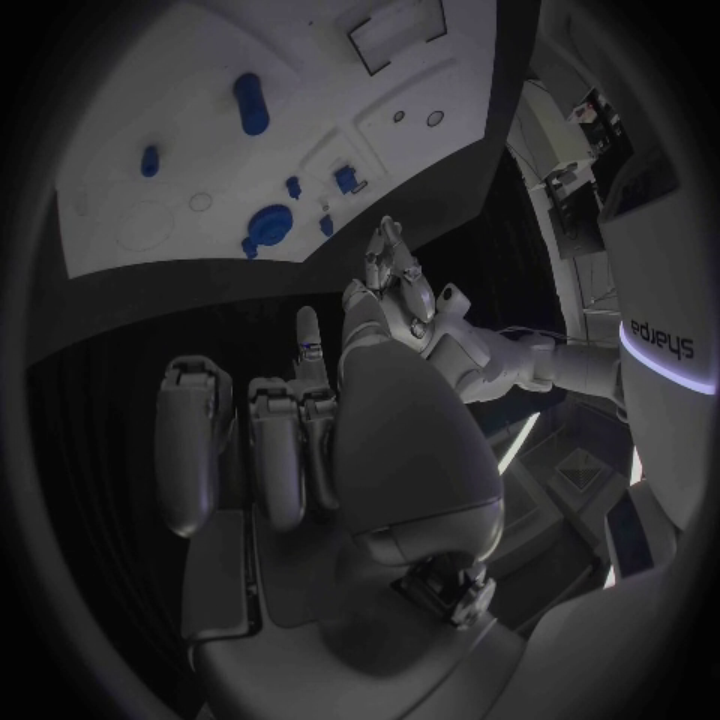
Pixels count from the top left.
distance from camera to the spot at pixel <527, 282>?
=> Looks like 1046 mm.
Depth-wise, the spot at pixel <492, 276> or the spot at pixel <177, 290>: which comes first?
=> I'd say the spot at pixel <177, 290>.
Pick the farther one: the spot at pixel <212, 225> or the spot at pixel <381, 167>.
=> The spot at pixel <381, 167> is the more distant one.
